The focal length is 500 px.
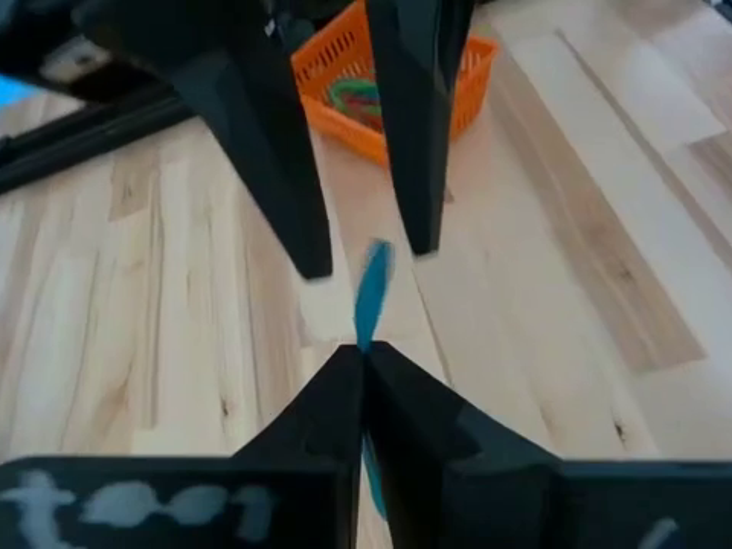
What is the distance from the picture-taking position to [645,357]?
280 mm

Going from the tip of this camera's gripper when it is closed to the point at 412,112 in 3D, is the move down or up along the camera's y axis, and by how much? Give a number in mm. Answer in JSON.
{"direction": "up", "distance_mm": 53}

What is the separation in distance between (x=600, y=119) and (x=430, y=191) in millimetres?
323

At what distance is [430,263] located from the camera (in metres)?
0.34

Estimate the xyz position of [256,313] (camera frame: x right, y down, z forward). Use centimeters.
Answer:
(-8.1, 2.9, 35.9)

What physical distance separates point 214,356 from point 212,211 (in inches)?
5.57

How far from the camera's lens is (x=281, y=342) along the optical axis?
341 millimetres

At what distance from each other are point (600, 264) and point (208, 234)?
0.972 ft

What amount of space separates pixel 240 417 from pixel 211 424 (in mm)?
22

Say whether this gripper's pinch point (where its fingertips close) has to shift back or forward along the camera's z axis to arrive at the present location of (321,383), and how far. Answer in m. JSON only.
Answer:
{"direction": "back", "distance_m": 0.027}

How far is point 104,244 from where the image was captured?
17.37 inches

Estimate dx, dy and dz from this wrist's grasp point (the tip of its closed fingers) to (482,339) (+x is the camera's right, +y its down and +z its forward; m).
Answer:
(0.070, 0.019, 0.198)

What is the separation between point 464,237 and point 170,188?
0.28 m

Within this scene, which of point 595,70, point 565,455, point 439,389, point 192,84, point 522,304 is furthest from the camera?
point 595,70

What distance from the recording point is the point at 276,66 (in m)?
0.13

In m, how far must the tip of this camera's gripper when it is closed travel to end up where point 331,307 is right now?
0.24

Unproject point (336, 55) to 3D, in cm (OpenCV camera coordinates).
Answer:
(-2.7, -19.4, 43.9)

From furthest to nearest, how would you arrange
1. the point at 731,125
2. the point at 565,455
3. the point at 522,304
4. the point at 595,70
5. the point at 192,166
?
the point at 192,166, the point at 595,70, the point at 731,125, the point at 522,304, the point at 565,455

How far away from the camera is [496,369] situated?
29.6cm

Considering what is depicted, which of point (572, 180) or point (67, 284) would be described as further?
point (67, 284)

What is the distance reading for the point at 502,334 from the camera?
30.7 cm

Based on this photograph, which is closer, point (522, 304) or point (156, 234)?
point (522, 304)

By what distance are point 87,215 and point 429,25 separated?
47.4cm

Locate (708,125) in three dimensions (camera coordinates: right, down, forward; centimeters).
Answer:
(22.7, -9.9, 34.8)

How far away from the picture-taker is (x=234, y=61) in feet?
0.35

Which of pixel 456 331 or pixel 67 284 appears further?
pixel 67 284

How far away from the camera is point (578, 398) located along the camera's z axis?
0.910 ft
